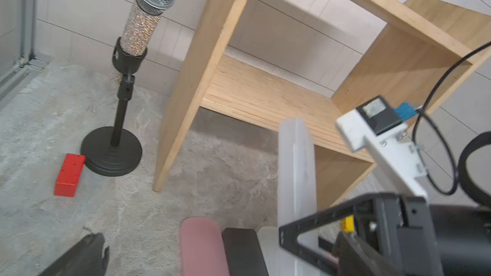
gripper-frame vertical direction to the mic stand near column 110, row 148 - down
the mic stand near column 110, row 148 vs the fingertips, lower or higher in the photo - higher
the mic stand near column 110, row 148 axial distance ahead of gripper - 0.306 meters
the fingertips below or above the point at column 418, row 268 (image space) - above
